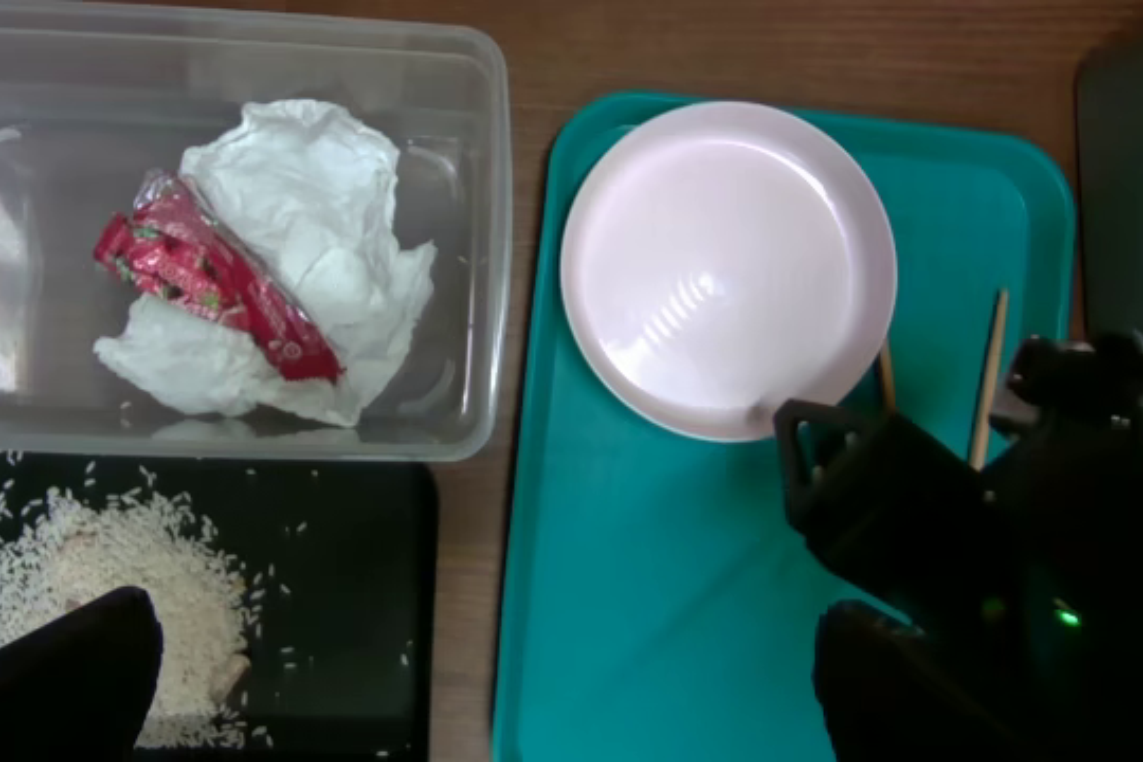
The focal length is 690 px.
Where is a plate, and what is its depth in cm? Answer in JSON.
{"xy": [731, 265], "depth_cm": 39.2}
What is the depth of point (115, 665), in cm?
8.4
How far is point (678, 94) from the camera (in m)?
0.399
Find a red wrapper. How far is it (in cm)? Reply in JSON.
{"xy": [166, 250], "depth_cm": 34.6}
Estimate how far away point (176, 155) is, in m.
0.383
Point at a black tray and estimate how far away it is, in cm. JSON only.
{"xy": [341, 710], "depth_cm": 38.2}
